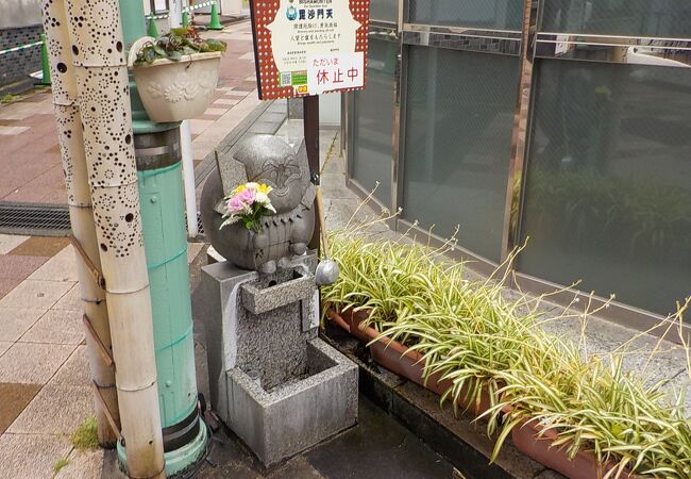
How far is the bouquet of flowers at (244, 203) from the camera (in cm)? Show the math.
Edges: (221, 208), (275, 208)
Real span: about 29.3 cm
Span in pixels = 275 - 221 = 54 px
Focal length: about 660 px
Depth = focal length * real span / span in pixels = 660 * 29.3 / 54 = 358.1 cm
